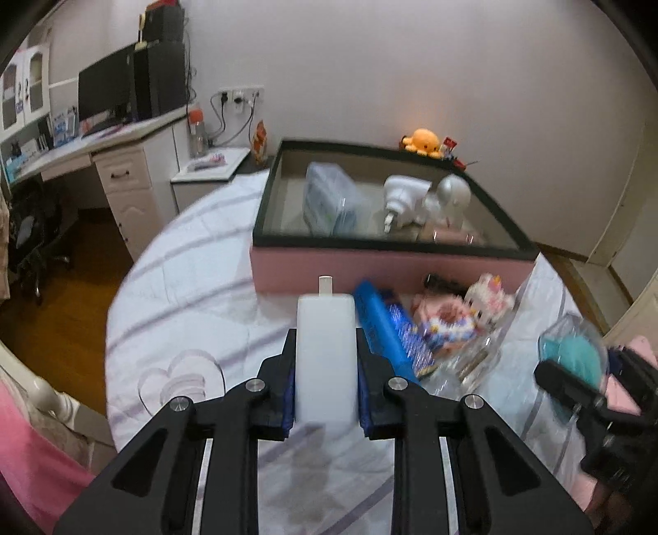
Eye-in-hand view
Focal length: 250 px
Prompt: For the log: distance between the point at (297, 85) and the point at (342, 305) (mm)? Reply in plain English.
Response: ~1312 mm

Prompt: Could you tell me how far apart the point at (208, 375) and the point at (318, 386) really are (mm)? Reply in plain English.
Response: 99 mm or so.

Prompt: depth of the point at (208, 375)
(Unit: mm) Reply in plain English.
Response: Its depth is about 146 mm.

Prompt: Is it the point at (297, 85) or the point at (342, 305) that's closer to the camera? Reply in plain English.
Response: The point at (342, 305), by the look of it.

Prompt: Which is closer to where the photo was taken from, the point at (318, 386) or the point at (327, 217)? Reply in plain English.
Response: The point at (318, 386) is closer.

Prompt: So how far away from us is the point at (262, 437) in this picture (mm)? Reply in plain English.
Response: Depth: 68 mm.

